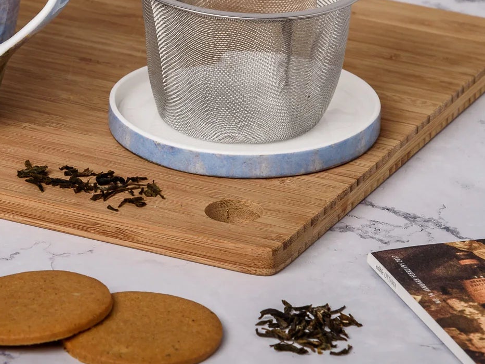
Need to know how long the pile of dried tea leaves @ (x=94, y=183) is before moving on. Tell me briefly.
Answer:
Approximately 5.0cm.
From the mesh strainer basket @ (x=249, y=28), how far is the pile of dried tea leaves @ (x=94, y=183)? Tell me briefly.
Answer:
About 7.3cm, straight-line.
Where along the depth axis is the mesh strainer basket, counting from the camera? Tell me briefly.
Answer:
64.4cm or so.
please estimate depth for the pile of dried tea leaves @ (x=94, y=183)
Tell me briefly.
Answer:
Roughly 64.8cm from the viewpoint.
